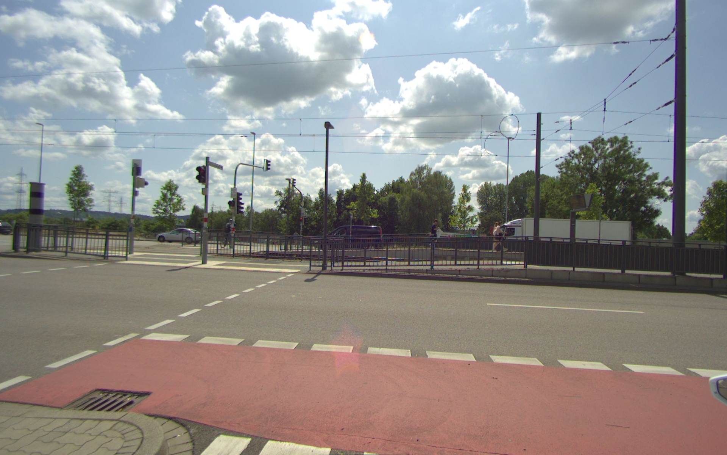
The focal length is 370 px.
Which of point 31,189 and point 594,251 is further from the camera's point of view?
point 31,189

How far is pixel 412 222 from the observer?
227ft

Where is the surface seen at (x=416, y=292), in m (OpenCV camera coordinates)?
(1.14, 1.36, 8.48)

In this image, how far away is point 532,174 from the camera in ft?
76.8

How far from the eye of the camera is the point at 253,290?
8016mm

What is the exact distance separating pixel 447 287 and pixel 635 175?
54.1 m

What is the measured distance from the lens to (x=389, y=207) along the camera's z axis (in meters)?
73.6

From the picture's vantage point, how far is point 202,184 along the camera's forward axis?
41.5 ft

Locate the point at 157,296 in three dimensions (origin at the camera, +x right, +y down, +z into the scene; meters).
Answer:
(-3.98, 1.22, 7.11)

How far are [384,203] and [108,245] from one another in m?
60.8

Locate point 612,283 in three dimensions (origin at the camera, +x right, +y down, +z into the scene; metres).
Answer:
(7.05, 1.47, 10.66)

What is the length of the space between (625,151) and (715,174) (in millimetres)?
13408

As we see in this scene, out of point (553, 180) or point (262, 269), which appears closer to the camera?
point (262, 269)

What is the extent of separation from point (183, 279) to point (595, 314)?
8985 mm

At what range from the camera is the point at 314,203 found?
70.7m

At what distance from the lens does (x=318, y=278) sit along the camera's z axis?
1017cm

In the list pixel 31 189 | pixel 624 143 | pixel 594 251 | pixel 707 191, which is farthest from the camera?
pixel 624 143

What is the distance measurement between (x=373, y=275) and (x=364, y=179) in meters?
33.3

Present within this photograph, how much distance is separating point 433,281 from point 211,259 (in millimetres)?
8248

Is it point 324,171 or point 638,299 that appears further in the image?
point 324,171

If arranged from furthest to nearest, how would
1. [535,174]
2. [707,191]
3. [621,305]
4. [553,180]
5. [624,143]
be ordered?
[553,180] → [624,143] → [707,191] → [535,174] → [621,305]

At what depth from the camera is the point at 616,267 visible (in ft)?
39.3

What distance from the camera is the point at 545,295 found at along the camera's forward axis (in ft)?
28.4
